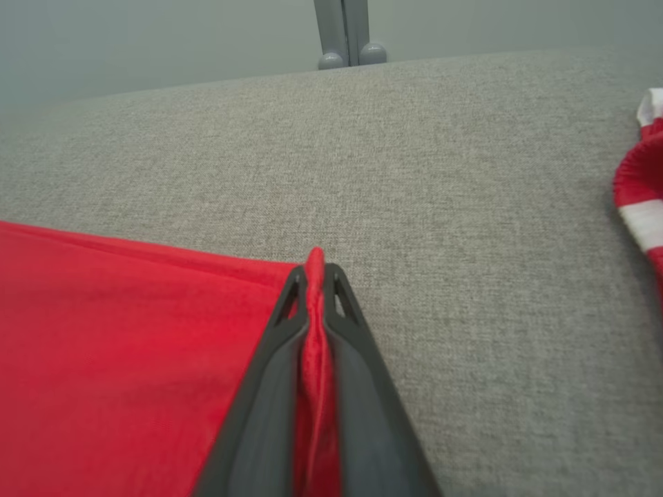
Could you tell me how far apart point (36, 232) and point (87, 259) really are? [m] 0.043 m.
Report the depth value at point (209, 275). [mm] 126 mm.
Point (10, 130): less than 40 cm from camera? Yes.
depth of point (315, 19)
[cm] 43.7 cm.
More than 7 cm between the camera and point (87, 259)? Yes.
